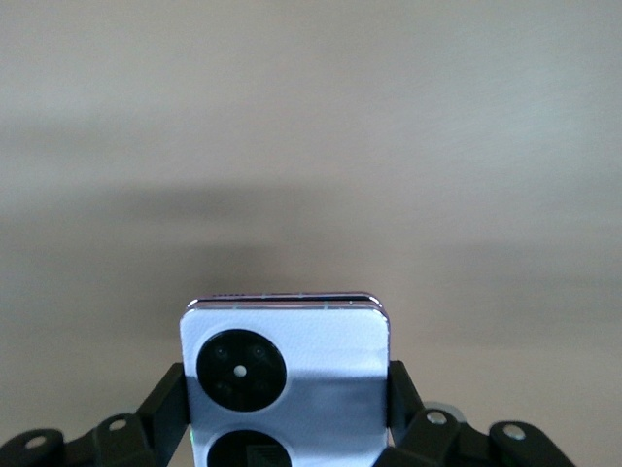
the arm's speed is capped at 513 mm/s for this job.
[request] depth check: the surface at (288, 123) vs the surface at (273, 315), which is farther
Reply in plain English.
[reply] It's the surface at (288, 123).
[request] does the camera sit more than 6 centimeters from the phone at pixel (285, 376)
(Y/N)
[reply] Y
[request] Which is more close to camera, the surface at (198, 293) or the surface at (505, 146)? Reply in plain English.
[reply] Looks like the surface at (505, 146).
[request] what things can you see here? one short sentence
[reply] there's a pale phone with big round dark camera lenses between two black gripper fingers, against a plain blurry greyish background.
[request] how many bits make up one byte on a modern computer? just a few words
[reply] eight bits
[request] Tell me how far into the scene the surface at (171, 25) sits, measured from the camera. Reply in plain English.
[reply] Close to 31.1 centimeters.
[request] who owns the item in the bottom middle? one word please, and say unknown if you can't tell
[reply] unknown
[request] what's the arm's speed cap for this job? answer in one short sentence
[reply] the arm's speed is capped at 513 mm/s.
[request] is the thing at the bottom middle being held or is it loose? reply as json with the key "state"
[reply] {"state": "held"}
